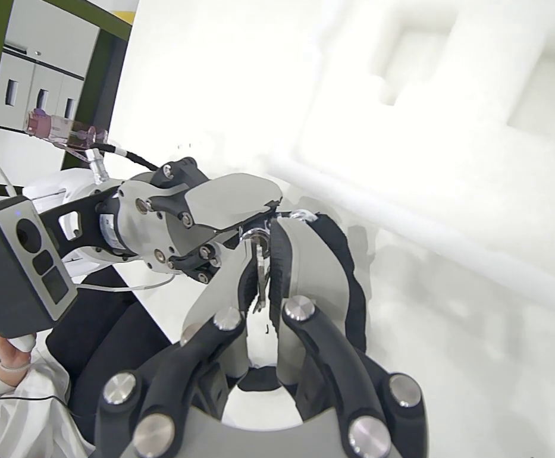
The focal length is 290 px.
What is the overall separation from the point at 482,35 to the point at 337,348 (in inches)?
7.30

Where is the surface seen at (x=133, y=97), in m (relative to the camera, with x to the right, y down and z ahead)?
(-0.220, -0.199, 0.427)

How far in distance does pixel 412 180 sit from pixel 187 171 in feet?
0.464

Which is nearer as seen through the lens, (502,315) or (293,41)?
(502,315)

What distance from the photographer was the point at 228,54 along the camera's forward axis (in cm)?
31.1

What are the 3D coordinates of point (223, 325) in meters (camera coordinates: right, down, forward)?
(-0.016, 0.028, 0.081)

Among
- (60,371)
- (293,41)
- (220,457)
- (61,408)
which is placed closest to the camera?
(220,457)

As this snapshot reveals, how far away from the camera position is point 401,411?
0.064m

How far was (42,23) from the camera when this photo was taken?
1.200 metres

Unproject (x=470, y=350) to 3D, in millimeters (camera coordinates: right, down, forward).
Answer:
(130, 82, 183)

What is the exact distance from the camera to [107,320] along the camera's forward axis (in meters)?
0.647

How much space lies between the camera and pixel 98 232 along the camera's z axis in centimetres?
21.1

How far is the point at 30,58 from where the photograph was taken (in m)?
1.257

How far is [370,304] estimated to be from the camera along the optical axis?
0.223 metres

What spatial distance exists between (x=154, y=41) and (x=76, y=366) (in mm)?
740

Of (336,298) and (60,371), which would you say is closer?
(336,298)

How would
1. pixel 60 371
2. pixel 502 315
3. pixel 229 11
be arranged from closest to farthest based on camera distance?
pixel 502 315, pixel 229 11, pixel 60 371

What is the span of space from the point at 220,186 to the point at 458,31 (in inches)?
6.43

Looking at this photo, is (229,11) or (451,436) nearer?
(451,436)

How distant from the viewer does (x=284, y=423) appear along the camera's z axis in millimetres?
272

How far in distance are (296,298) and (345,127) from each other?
14.5 cm

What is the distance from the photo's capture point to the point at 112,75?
83.8cm

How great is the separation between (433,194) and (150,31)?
442 mm
